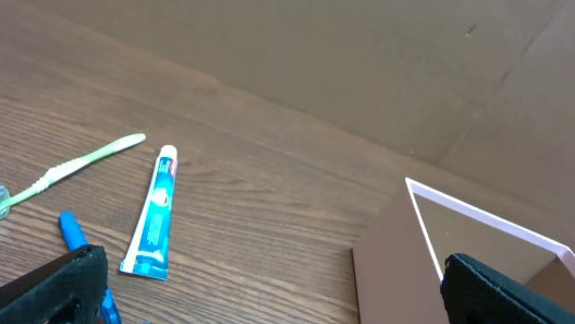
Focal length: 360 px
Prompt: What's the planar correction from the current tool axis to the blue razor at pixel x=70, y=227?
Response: 146 mm to the left; 95 mm down

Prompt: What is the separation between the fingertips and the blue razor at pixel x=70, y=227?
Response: 217 mm

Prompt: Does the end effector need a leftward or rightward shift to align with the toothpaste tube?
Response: Left

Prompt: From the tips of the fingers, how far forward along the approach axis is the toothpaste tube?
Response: 122 mm

